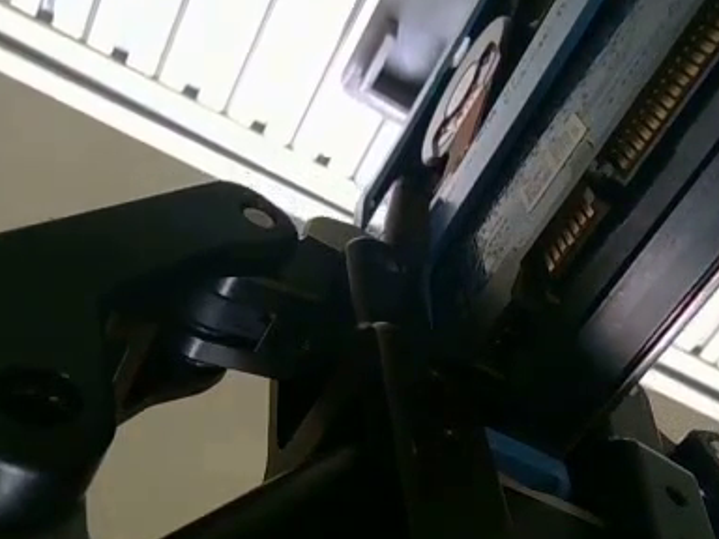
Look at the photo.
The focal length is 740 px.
> In this picture, how far from the camera is the spot at pixel (491, 19)?
Options: 0.18m | 0.10m
0.18m
> Of the spot at pixel (519, 21) and the spot at pixel (55, 472), which sits deeper in the scene?
Options: the spot at pixel (519, 21) | the spot at pixel (55, 472)
the spot at pixel (519, 21)
> Estimate the depth separation of the spot at pixel (103, 178) relative to the spot at pixel (160, 259).
Options: 1.22m | 0.73m
1.22m
> Give me the depth of the spot at pixel (425, 347).
Options: 0.14m | 0.10m
0.10m
> How far is the spot at pixel (600, 68) from where the picture was taken?
Options: 0.11m | 0.07m | 0.04m
0.11m
